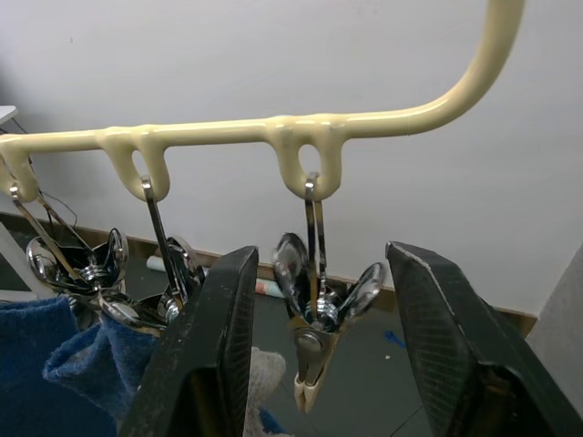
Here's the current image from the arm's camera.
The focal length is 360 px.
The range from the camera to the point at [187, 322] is 6.8 cm.
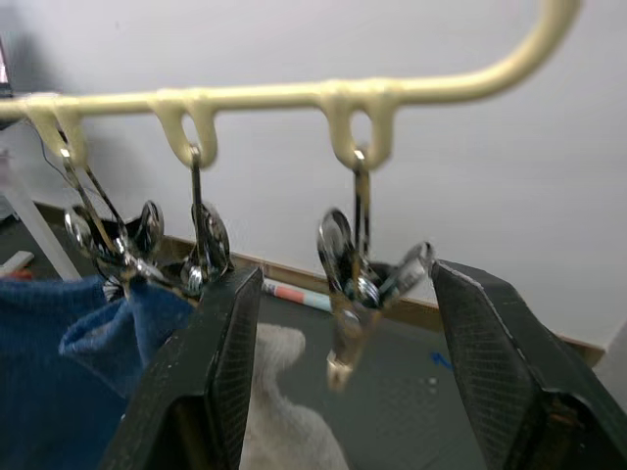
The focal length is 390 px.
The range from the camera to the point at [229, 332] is 7.0 cm.
